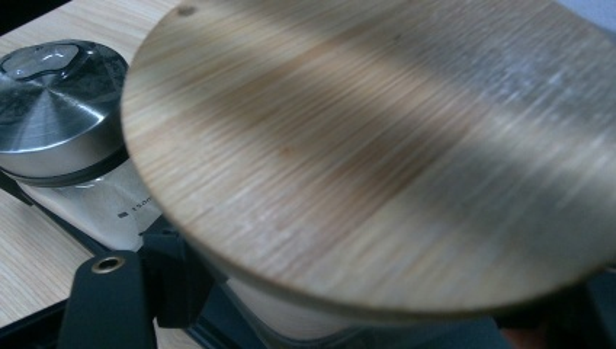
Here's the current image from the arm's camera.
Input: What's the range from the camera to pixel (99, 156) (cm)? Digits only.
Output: 10.9
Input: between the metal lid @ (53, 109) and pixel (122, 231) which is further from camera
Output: pixel (122, 231)
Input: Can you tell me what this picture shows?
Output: A close-up view of a round wooden lid or disc on top of a clear container, with a metal-topped jar beside it and black gripper parts at the edge, on a light wood-grain surface.
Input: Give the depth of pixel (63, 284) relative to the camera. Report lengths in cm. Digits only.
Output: 18.4
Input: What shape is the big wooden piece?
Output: It is a flat, round disc.
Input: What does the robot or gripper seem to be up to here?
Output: Possibly handling or reaching for a container
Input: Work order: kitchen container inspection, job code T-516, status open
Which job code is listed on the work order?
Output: T-516
